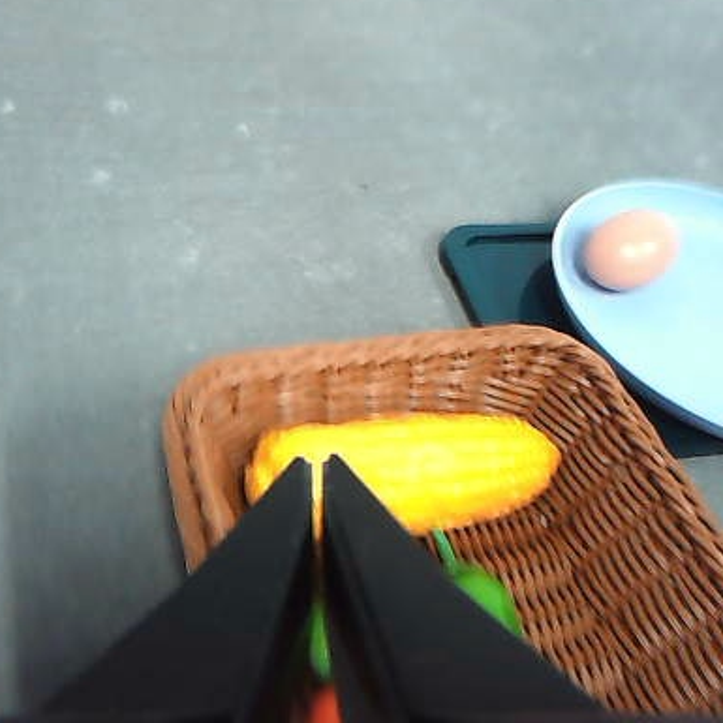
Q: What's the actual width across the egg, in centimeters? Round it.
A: 6 centimeters
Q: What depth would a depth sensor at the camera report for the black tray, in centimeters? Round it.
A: 51 centimeters
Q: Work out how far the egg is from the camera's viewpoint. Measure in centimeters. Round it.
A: 49 centimeters
